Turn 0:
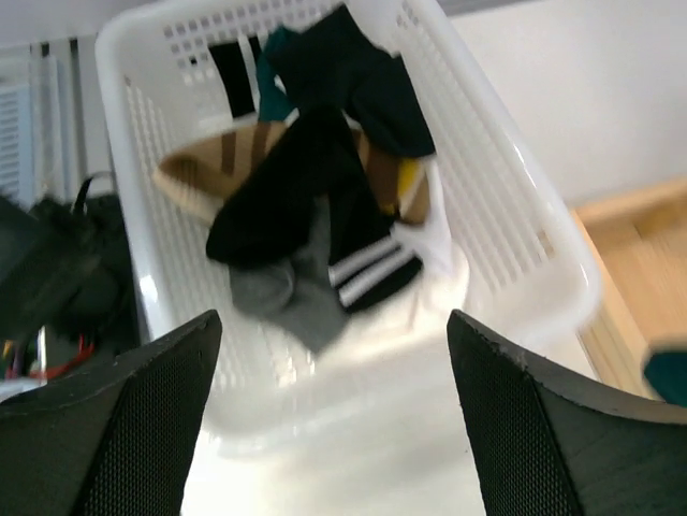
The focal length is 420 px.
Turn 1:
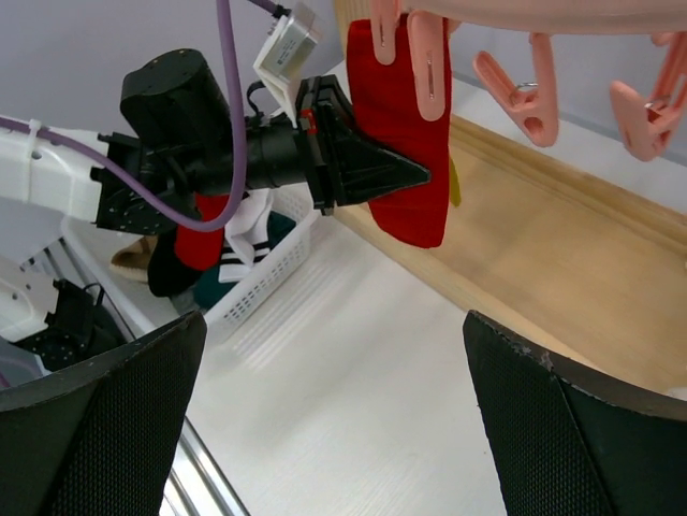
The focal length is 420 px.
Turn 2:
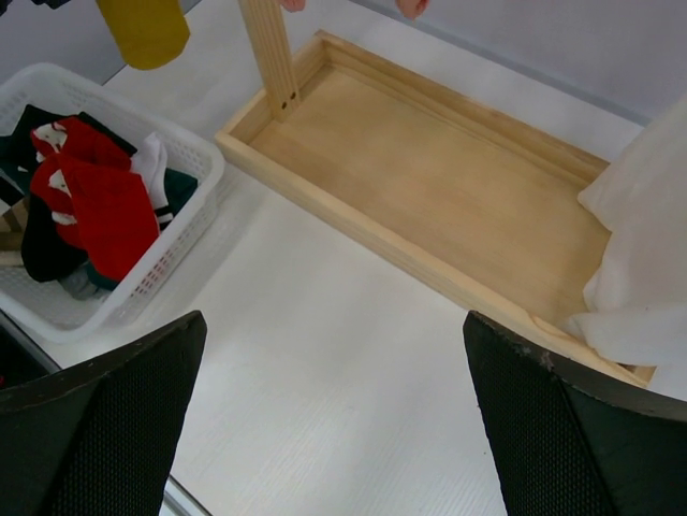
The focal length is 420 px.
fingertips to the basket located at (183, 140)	42 centimeters
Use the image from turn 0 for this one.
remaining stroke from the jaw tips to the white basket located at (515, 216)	13 centimeters
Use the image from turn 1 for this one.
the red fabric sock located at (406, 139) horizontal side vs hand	right
